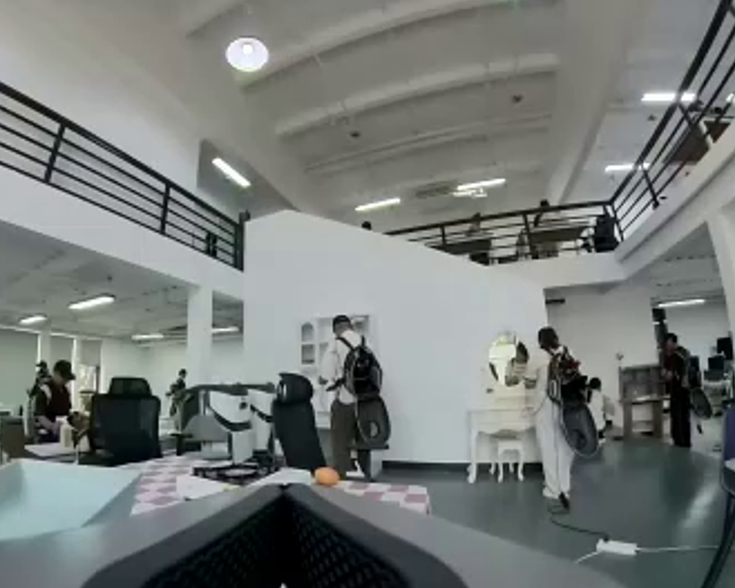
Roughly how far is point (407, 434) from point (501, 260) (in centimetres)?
366.7

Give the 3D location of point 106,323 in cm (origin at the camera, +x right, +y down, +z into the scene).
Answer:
(-584.0, 55.8, 614.2)

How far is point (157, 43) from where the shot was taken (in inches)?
147.33

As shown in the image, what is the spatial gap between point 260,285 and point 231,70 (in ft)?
13.833

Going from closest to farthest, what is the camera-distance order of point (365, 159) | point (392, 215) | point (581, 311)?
point (581, 311), point (365, 159), point (392, 215)

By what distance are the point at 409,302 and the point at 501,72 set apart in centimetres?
504.3

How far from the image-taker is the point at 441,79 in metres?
6.182

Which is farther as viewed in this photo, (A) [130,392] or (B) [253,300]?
(B) [253,300]

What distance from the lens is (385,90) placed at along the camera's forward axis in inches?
253.95

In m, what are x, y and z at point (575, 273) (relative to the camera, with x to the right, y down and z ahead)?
(3.388, -0.368, 5.352)

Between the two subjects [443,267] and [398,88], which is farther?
[398,88]

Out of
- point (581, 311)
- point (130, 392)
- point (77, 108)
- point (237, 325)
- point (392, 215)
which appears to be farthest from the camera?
point (392, 215)

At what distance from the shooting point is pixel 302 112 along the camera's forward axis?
683.8 centimetres

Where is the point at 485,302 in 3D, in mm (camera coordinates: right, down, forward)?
(1450, 95, 4181)

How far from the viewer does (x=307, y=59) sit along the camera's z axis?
18.419ft

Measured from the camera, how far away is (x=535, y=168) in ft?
28.957

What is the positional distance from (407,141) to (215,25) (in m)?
4.739

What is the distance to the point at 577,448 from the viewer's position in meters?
2.613

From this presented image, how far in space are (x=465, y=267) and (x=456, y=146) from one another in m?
5.087

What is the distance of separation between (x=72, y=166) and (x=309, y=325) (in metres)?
3.523

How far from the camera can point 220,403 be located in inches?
128.42

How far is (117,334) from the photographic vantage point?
6576mm

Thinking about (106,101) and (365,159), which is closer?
(106,101)
